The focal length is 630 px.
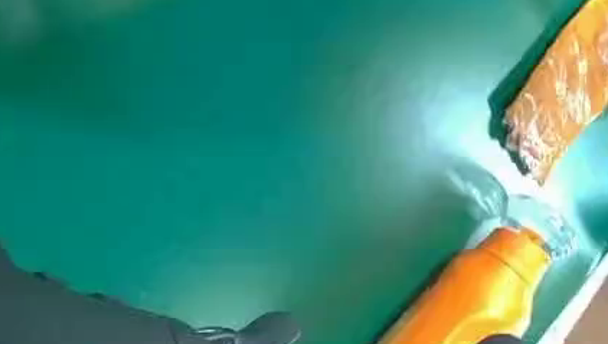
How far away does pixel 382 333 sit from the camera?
0.497m

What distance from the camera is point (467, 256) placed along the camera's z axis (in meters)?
0.466

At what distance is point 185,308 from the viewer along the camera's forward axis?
336mm

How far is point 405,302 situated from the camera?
495 mm

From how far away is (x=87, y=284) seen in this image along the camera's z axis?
286 millimetres

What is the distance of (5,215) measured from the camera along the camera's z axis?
0.242 m
